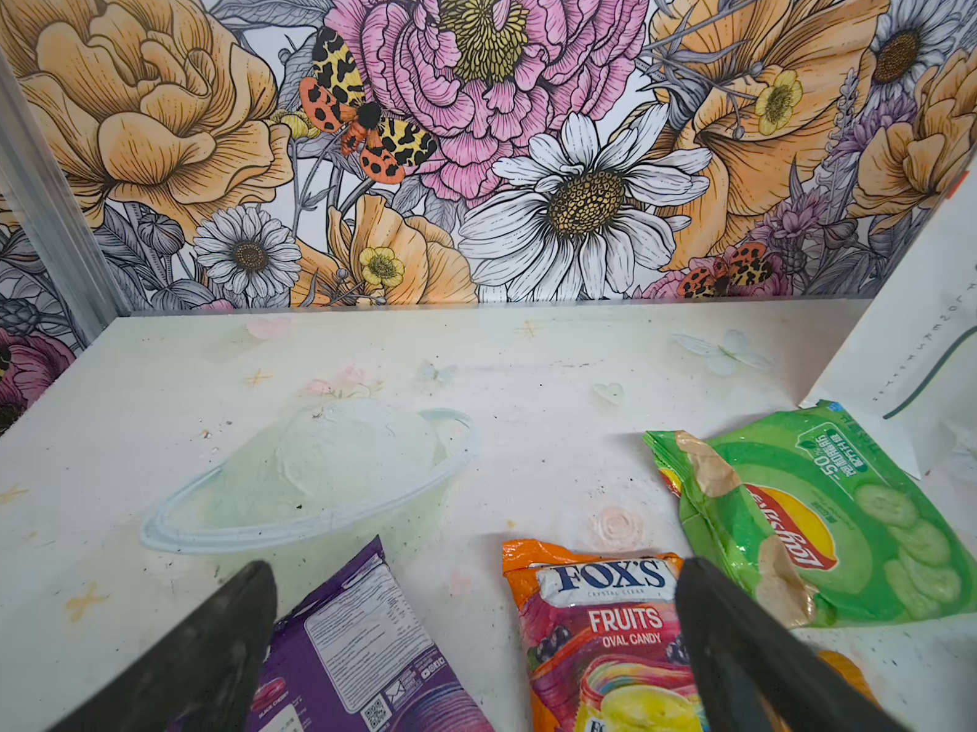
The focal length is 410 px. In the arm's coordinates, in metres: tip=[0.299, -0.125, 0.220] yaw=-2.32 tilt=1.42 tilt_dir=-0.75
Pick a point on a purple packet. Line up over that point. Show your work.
Purple packet: pixel (356, 668)
Where the gripper would land: below the image
Error right in the image ≈ -0.057 m
Error up in the image ≈ 0.047 m
Image right, in the arm's axes = (cos(yaw), sin(yaw)) = (cos(-2.32), sin(-2.32)) = (-0.681, -0.732)
Image up, in the arm's axes = (-sin(yaw), cos(yaw)) = (0.732, -0.681)
Move = error right × image right + error up × image up = -0.057 × (-0.681, -0.732) + 0.047 × (0.732, -0.681) = (0.073, 0.010) m
New position = tip + move = (0.299, -0.125) + (0.073, 0.010) = (0.372, -0.115) m
Distance to move = √(0.073² + 0.010²) = 0.074 m
Lined up before the move (within 0.02 m)? 0.074 ≥ 0.02, so no
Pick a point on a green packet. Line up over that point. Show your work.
Green packet: pixel (804, 512)
Where the gripper would land: below the image
Error right in the image ≈ 0.274 m
Error up in the image ≈ 0.151 m
Image right, in the arm's axes = (cos(yaw), sin(yaw)) = (cos(-2.32), sin(-2.32)) = (-0.681, -0.732)
Image up, in the arm's axes = (-sin(yaw), cos(yaw)) = (0.732, -0.681)
Move = error right × image right + error up × image up = 0.274 × (-0.681, -0.732) + 0.151 × (0.732, -0.681) = (-0.076, -0.303) m
New position = tip + move = (0.299, -0.125) + (-0.076, -0.303) = (0.223, -0.428) m
Distance to move = √((-0.076)² + (-0.303)²) = 0.312 m
Lined up before the move (within 0.02 m)? 0.312 ≥ 0.02, so no
